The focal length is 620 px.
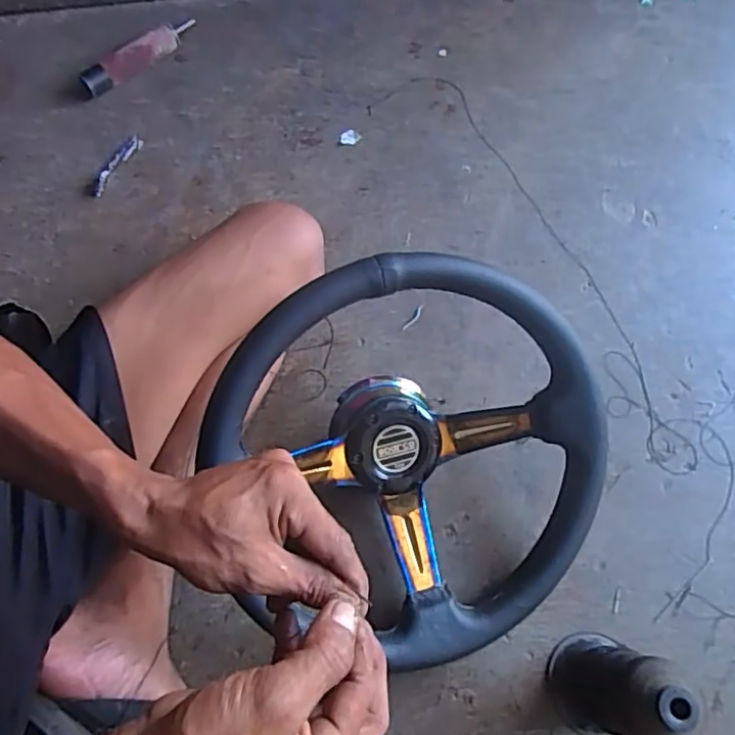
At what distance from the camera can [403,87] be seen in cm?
78.8

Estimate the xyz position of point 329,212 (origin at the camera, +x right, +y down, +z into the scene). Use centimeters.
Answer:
(-4.4, -17.9, 71.0)

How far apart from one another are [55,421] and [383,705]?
0.245m

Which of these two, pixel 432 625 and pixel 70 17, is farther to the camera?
pixel 70 17

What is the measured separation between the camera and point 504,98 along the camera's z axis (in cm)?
79.5

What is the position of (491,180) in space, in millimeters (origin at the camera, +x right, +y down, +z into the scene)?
(148, -226, 753)

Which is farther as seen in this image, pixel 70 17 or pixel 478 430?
pixel 70 17

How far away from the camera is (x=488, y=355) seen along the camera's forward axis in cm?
67.0

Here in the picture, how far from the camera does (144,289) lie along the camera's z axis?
0.532 meters

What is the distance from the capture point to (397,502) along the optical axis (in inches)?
22.30

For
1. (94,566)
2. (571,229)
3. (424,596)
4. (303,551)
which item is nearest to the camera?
(303,551)

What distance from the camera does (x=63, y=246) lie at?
69.2 cm

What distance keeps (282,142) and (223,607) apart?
1.729 ft

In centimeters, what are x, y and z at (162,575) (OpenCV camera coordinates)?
(-18.1, 18.2, 54.5)

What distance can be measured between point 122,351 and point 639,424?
0.511 meters

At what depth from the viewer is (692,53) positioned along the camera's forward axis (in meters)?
0.846

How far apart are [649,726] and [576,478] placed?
0.183 m

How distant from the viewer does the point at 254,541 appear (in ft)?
1.100

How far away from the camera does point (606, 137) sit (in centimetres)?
78.4

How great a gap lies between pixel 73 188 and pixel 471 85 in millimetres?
511

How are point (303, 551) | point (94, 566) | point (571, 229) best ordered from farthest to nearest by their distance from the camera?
point (571, 229) > point (94, 566) > point (303, 551)

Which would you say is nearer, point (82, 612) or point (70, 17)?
point (82, 612)

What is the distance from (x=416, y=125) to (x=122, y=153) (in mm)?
362
